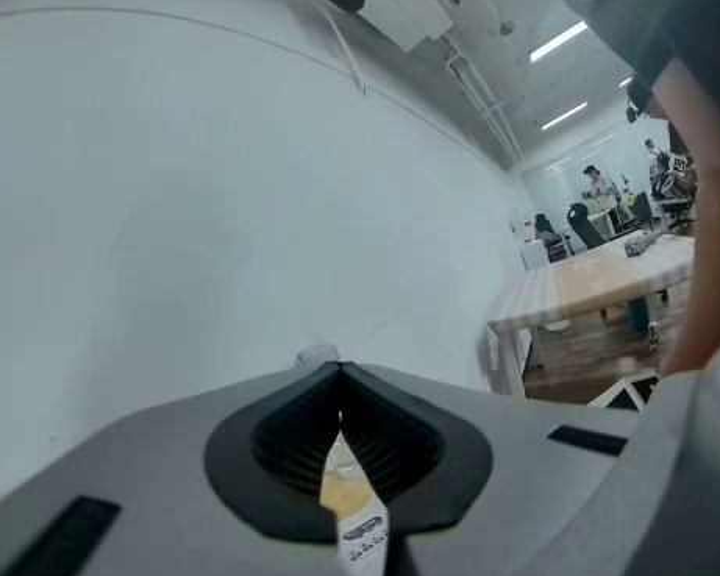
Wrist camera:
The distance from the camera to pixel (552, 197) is 4.715 meters.
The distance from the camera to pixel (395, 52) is 1.665 meters.
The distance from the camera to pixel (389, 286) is 0.719 meters.
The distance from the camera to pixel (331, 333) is 0.539 meters.
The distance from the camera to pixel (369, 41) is 1.415 meters.
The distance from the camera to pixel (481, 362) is 1.048 meters.
